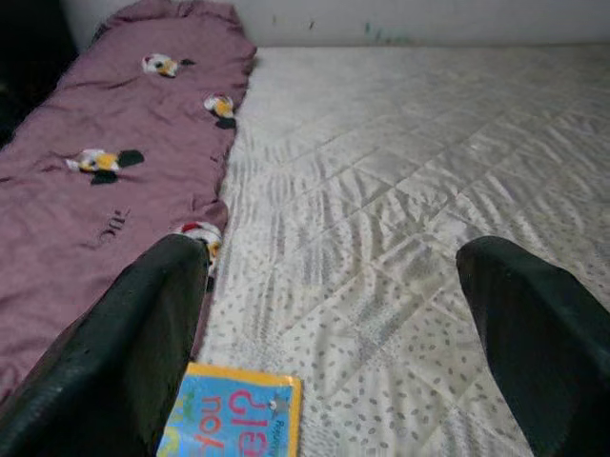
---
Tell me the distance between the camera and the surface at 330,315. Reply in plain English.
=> Roughly 19.7in.
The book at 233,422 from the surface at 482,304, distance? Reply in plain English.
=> Approximately 14.4in.
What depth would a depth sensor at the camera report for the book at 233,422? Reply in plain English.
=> Looks like 15.3in.
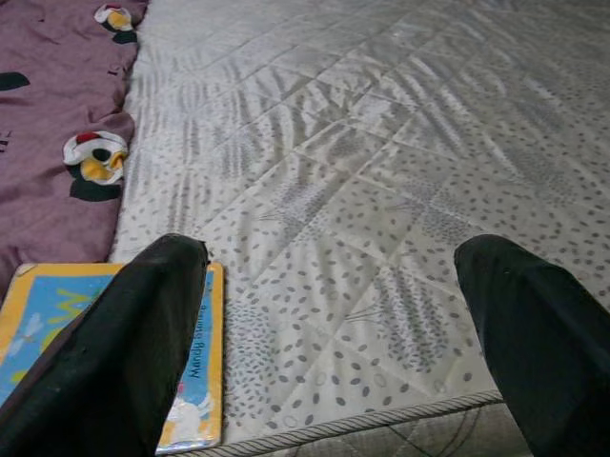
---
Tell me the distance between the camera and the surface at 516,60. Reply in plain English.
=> I'd say 27.0in.
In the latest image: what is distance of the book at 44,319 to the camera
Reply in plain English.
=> Estimated at 13.3in.
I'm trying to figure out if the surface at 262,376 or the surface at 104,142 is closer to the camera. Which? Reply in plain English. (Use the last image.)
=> It looks like the surface at 262,376 is nearer.
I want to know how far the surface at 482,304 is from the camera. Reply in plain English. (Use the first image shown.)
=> Approximately 3.6in.
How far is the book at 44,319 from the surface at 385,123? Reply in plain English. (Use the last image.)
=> ~18.5in
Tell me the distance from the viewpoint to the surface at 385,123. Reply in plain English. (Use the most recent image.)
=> Roughly 22.2in from the viewpoint.
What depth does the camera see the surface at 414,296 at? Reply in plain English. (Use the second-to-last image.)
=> Roughly 20.5in from the viewpoint.
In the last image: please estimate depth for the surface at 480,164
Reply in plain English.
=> Around 19.6in.
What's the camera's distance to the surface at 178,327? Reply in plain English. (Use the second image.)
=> 3.2in or so.
